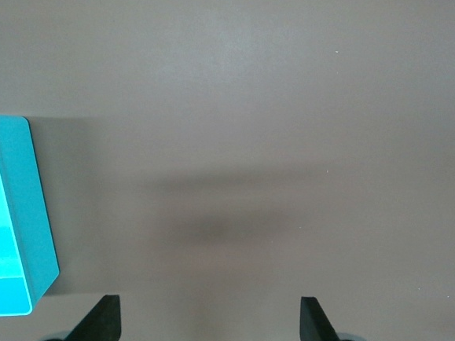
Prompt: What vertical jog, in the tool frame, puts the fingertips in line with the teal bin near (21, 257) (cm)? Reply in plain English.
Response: The up/down move of the end effector in its own frame that lines it up with the teal bin near (21, 257) is 7.3 cm down.

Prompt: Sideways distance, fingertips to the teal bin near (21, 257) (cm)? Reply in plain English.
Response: The off-center distance of the teal bin from the gripper centerline is 31.3 cm to the left.

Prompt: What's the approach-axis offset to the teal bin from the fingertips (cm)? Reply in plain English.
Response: In the pointing direction, the distance still to close between the jaws and the teal bin is 29.5 cm.

